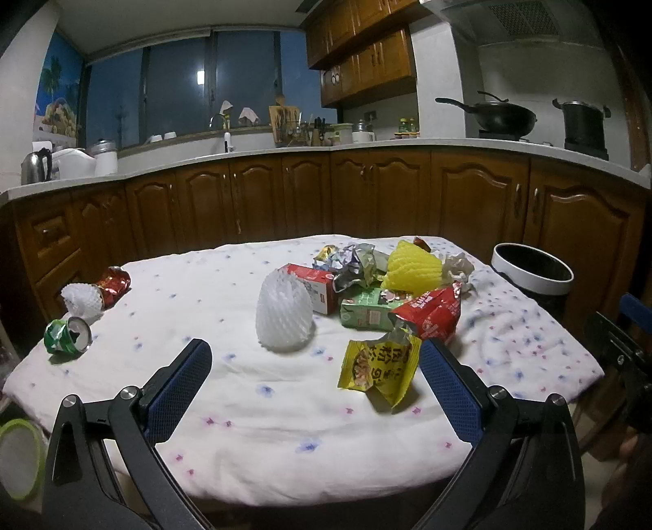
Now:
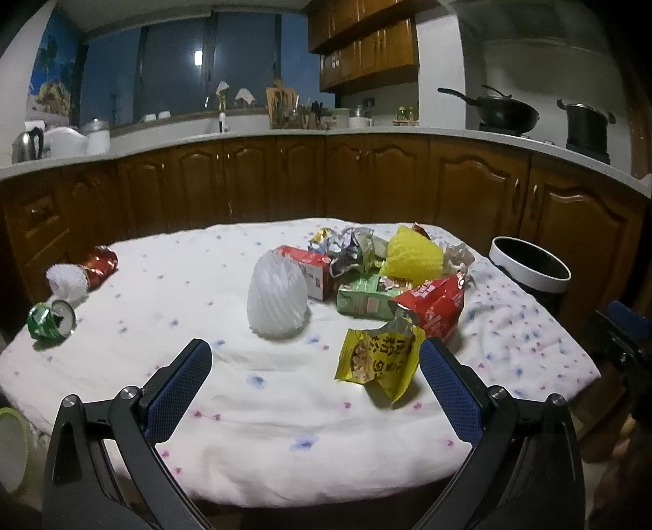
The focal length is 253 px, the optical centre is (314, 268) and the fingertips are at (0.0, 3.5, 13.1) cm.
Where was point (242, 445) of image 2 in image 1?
[250, 449]
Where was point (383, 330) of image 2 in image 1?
[382, 340]
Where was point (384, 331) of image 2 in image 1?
[382, 341]
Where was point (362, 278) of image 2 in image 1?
[364, 292]
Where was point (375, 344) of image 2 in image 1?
[372, 353]
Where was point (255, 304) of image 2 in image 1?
[263, 320]
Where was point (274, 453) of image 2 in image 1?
[280, 456]
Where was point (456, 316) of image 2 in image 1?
[453, 325]
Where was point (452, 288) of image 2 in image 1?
[449, 298]
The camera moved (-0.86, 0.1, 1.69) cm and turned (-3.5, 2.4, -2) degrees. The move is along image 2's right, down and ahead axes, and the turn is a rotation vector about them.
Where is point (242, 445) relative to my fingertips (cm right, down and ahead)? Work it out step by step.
In image 1: (250, 449)
Lens distortion: too large to triangulate
Depth: about 14.1 cm
Right of the camera: about -5.1 cm
Down from the camera: about 12.5 cm
From the fingertips = (right, down, depth) - fingertips = (-5.1, 12.5, 14.1) - (0.0, 3.5, 13.1) = (-5.1, 9.0, 1.0) cm
Between the fingers? no
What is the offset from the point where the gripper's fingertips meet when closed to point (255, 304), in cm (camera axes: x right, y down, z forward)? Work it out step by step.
In image 1: (263, 320)
Lens distortion: small
Corrected for the turn = (263, 320) rotated by (3.5, -2.4, 2) degrees = (251, 303)
Shift in x = 251 - 255 = -4 px, too small to triangulate
Depth: about 24.2 cm
Right of the camera: about -5.8 cm
Down from the camera: about 3.5 cm
From the fingertips = (right, down, depth) - fingertips = (-5.8, 3.5, 24.2) - (0.0, 3.5, 13.1) = (-5.8, 0.0, 11.1) cm
Between the fingers? no
